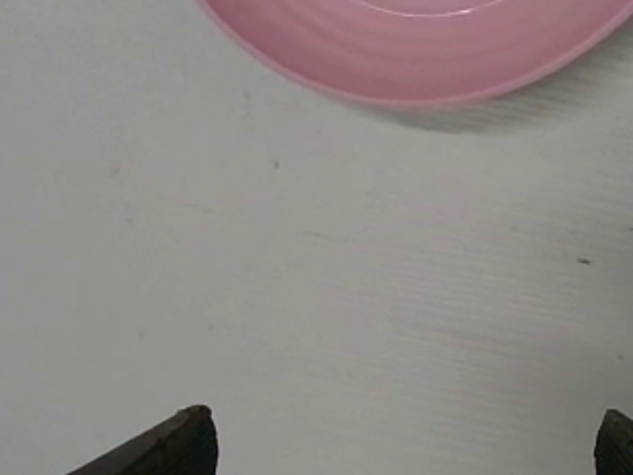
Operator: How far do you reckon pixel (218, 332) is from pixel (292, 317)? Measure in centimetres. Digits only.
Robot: 3.8
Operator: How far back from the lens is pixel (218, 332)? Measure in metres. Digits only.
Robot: 0.363
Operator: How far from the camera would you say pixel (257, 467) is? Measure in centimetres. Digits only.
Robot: 36.9
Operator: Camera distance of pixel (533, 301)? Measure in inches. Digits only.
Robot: 11.7
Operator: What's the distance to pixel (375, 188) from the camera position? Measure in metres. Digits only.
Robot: 0.316
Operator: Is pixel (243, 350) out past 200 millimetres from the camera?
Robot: yes
